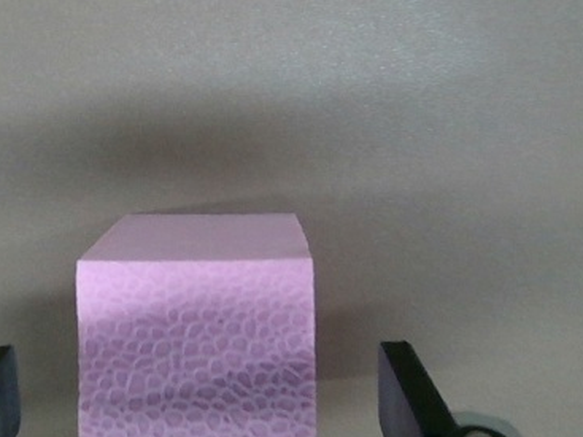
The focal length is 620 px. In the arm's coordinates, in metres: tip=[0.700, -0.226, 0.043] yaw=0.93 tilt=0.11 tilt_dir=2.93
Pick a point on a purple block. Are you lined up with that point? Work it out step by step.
Purple block: at (196, 304)
Going straight down, the gripper lands at: (200, 351)
Offset right in the picture ≈ 0.001 m
Offset up in the picture ≈ 0.017 m
Picture right, in the arm's axes = (cos(yaw), sin(yaw)) = (cos(0.93), sin(0.93)) = (0.598, 0.802)
Picture up, in the arm's axes = (-sin(yaw), cos(yaw)) = (-0.802, 0.598)
Move = offset right · picture right + offset up · picture up = 0.001 · (0.598, 0.802) + 0.017 · (-0.802, 0.598) = (-0.013, 0.011) m
Target = tip + move = (0.700, -0.226) + (-0.013, 0.011) = (0.687, -0.215) m
Length of the move = √((-0.013)² + 0.011²) = 0.017 m
Lined up (within 0.02 m)? 0.017 < 0.02, so yes
